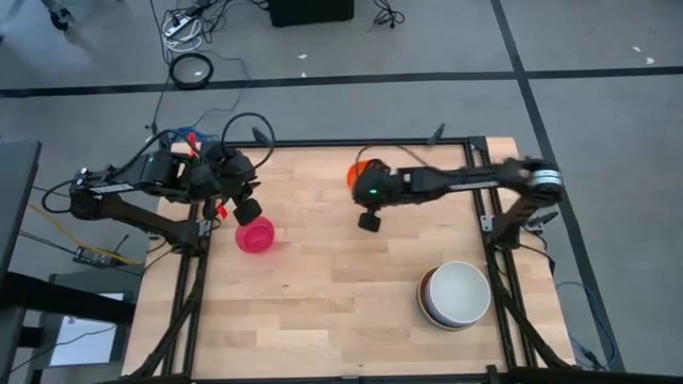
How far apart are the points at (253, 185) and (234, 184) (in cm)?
16.1
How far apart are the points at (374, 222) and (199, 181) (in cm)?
45.3
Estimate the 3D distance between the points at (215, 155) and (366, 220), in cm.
39.7
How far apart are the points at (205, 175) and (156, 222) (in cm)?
35.4
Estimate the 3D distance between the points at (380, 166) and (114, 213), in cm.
63.8
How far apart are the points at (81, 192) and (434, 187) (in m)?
0.698
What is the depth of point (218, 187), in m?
0.590
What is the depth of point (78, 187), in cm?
63.3
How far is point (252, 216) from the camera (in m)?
0.708
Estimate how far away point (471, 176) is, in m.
0.708
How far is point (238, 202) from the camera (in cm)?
72.6
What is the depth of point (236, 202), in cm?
72.9
